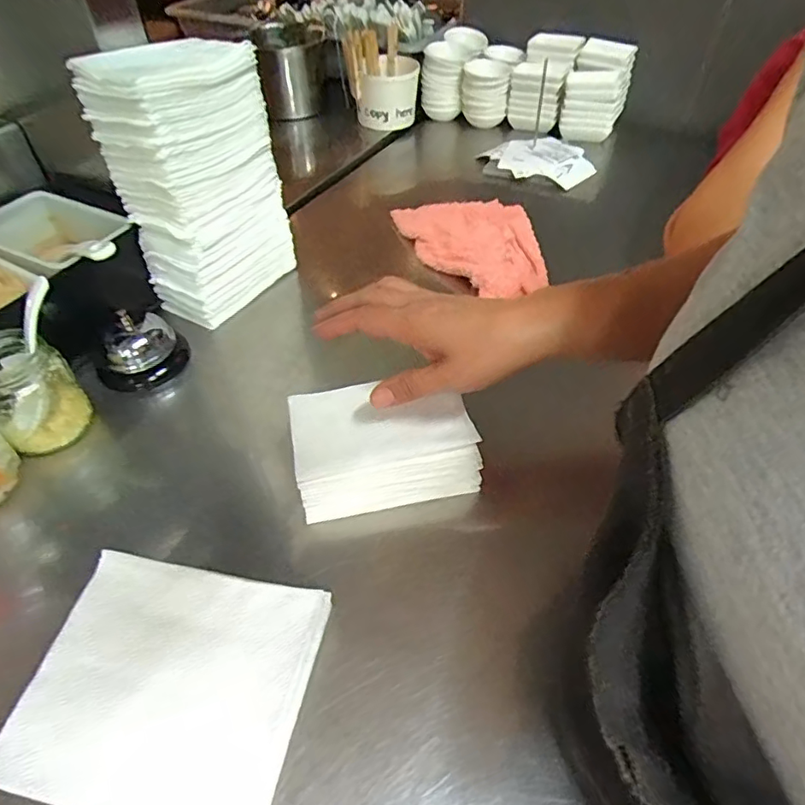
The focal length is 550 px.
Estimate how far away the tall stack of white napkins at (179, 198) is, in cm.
51.9
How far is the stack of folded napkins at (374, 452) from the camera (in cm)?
40.9
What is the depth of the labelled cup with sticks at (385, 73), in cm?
86.9
